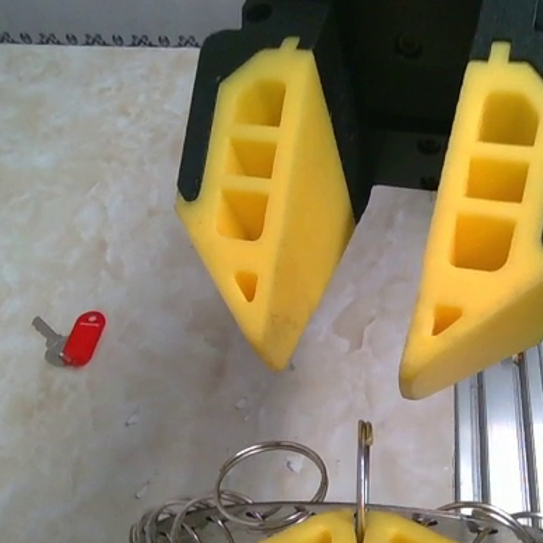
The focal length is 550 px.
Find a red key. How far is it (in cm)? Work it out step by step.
Location: (87, 332)
Edges: (71, 366), (95, 310)
Span in pixels = √((95 - 71)² + (366 - 310)²) = 61 px
Actual span ≈ 4.6 cm
Depth = focal length × actual span / span in pixels = 550 × 4.6 / 61 = 41.5 cm
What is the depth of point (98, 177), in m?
0.49
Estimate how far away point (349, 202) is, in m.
0.15
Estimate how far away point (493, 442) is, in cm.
35.6
